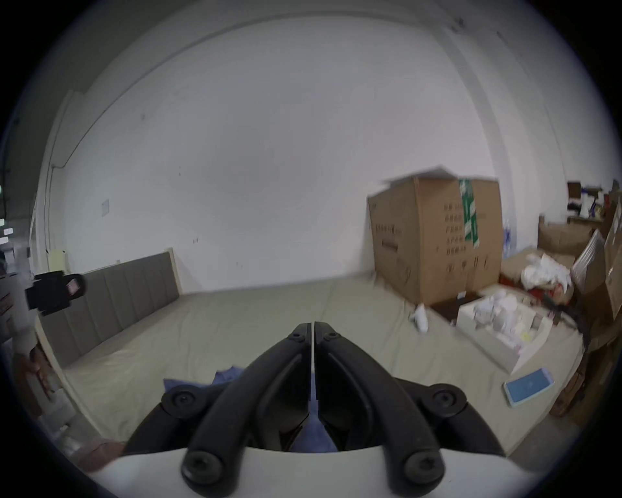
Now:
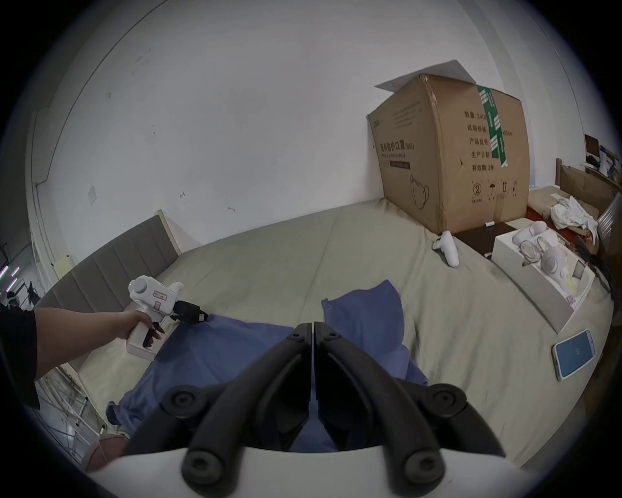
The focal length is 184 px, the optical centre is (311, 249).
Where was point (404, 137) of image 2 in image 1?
[395, 223]
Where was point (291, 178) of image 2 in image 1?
[296, 246]
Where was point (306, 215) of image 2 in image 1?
[305, 281]
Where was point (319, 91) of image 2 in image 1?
[329, 172]
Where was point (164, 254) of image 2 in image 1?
[167, 291]
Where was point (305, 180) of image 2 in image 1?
[308, 250]
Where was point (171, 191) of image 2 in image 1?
[185, 234]
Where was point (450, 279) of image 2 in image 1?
[419, 342]
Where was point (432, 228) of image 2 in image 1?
[412, 301]
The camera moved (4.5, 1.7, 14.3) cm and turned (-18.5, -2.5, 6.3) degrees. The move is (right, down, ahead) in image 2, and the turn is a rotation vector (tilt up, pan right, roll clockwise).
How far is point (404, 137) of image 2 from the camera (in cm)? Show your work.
Same point in image 1: (395, 223)
Lens distortion: too large to triangulate
Estimated depth ≈ 53.9 cm
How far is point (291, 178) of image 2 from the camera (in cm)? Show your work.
Same point in image 1: (296, 246)
Lens distortion: small
Without the rotation = (296, 246) rotated by (18.5, 2.5, -6.3) degrees = (300, 186)
Parallax in x = 300 - 291 = 9 px, too small to triangulate
Estimated depth ≈ 99.4 cm
